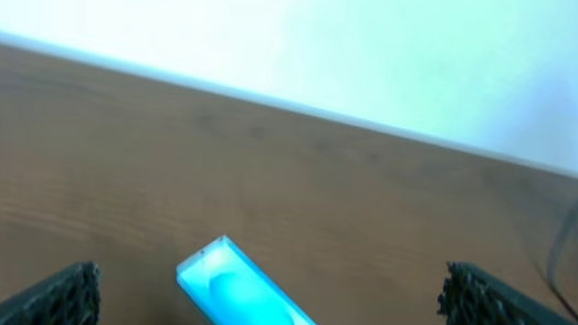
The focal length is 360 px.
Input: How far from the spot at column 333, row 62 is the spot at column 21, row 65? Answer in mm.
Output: 486 mm
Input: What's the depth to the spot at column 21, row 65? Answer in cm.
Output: 50.1 cm
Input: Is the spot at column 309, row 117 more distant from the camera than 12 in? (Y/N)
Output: Y
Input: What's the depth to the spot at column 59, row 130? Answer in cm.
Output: 42.6 cm
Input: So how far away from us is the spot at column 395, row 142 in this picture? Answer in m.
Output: 0.669 m
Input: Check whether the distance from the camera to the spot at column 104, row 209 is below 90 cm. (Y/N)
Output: Y
